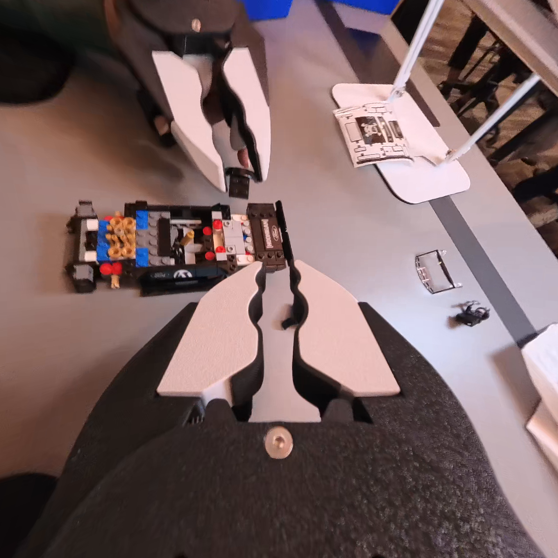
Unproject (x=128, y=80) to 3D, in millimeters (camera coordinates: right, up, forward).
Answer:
(-165, 217, 256)

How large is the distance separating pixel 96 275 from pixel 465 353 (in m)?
0.35

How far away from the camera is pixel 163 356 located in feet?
0.24

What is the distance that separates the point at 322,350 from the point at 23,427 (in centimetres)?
19.0

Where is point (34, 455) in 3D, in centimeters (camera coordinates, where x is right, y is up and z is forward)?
(-14.3, -10.3, 13.7)

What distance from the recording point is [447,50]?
242.1 cm

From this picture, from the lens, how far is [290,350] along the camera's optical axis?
0.20 metres

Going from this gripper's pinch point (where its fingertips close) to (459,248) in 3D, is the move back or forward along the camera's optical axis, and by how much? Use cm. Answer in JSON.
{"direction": "forward", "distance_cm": 16.4}

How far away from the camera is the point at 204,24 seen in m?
0.16

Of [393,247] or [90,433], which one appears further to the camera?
[393,247]

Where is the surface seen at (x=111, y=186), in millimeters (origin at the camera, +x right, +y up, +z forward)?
(-149, 83, 208)

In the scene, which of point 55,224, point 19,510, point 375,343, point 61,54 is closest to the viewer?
point 375,343

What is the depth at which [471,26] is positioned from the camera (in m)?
1.57

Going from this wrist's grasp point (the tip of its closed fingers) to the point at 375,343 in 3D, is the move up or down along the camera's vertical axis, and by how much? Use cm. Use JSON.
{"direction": "down", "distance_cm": 3.0}

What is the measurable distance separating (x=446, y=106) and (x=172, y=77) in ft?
1.71

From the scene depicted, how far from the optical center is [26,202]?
0.18 metres

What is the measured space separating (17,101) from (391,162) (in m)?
0.41

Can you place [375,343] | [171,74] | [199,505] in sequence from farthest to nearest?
[171,74], [375,343], [199,505]

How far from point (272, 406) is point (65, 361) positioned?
0.15 metres

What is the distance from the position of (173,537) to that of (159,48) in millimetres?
235

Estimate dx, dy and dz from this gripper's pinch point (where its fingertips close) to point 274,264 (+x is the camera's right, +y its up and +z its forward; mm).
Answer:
(-4, 3, 51)

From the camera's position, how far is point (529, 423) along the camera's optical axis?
0.767 ft

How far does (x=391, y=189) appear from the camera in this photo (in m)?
0.31

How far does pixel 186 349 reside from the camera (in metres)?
0.07

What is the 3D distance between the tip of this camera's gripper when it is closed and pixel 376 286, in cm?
14.8

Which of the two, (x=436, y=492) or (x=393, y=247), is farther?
(x=393, y=247)

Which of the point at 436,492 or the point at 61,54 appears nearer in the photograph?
the point at 436,492
